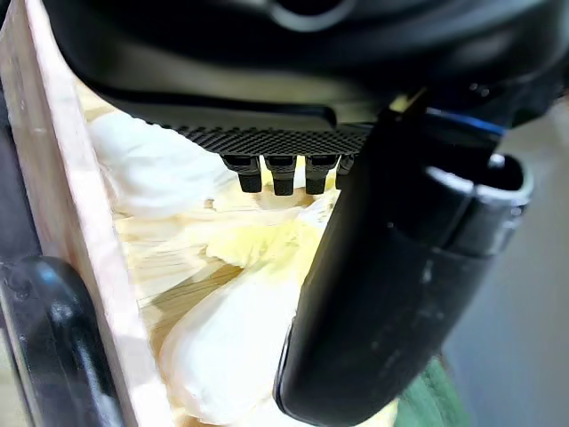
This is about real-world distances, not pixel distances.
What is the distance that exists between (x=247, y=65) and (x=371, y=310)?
4.9cm

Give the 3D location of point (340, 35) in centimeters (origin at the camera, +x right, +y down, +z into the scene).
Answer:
(0.6, -2.8, 4.0)

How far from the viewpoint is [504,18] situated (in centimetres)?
3.6

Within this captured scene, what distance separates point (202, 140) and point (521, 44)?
0.240 feet

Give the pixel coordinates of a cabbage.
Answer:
[223,348]

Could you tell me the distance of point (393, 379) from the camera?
6.1 centimetres

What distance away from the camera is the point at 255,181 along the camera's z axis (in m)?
0.149

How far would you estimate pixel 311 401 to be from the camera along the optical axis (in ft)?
0.234

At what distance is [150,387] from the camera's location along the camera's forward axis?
0.444ft

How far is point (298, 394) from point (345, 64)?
0.249 feet

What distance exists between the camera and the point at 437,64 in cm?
4.2

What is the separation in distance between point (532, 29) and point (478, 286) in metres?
0.039

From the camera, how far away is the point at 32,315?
13.2cm

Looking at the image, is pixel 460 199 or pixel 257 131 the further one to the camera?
pixel 257 131

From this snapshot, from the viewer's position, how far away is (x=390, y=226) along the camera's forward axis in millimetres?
44

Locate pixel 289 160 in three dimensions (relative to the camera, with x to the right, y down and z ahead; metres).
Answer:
(-0.004, -0.031, 0.131)
